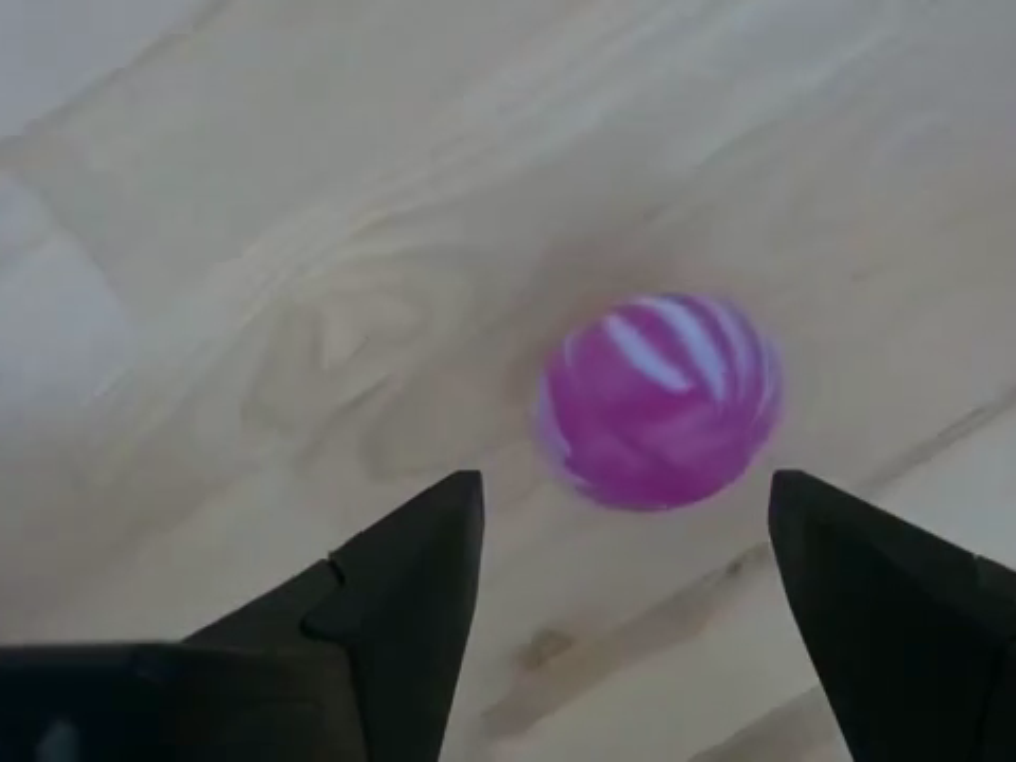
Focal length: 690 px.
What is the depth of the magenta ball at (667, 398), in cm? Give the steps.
Physical size ~ 4.8 cm
Endpoints: (561, 467), (758, 339)
Size in pixels = sqrt((758 - 561)**2 + (467 - 339)**2) = 235 px
Distance = focal length * physical size / size in pixels = 690 * 4.8 / 235 = 14.1 cm
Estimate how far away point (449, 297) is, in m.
0.17
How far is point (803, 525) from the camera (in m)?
0.09
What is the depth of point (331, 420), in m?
0.18
